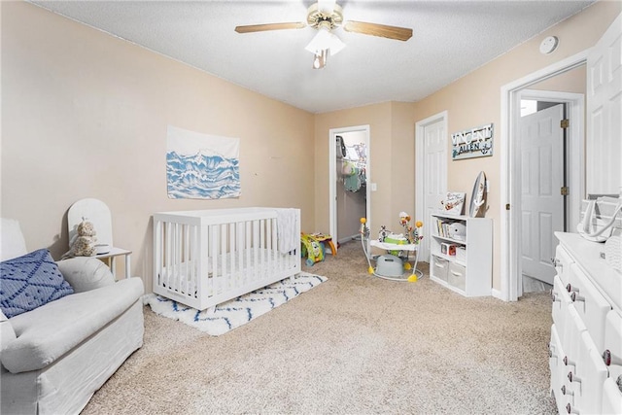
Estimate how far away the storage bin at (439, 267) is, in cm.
295.6
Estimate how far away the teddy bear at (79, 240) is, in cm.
188.1
